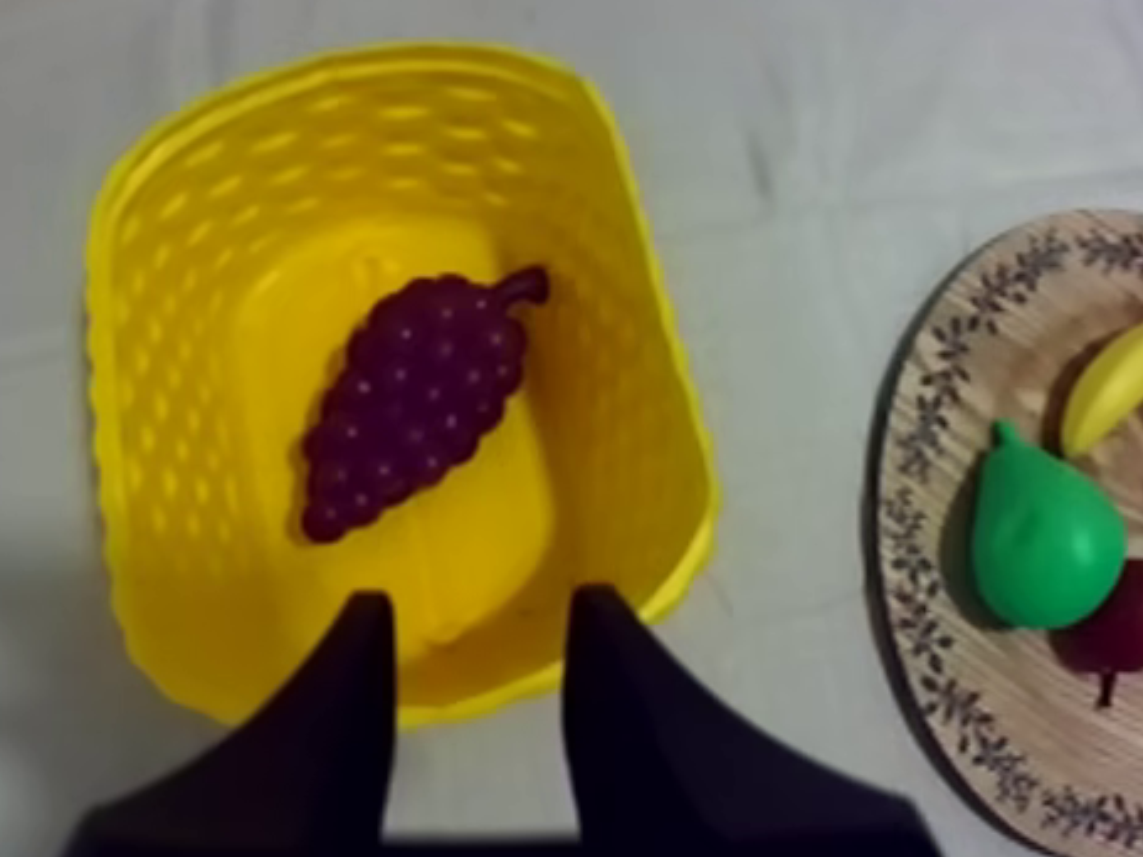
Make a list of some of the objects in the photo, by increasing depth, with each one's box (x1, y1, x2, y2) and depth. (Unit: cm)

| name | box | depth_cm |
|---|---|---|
| green toy pear | [970, 420, 1126, 630] | 32.0 |
| dark red toy cherry | [301, 267, 548, 543] | 36.3 |
| yellow plastic basket | [86, 44, 716, 726] | 40.3 |

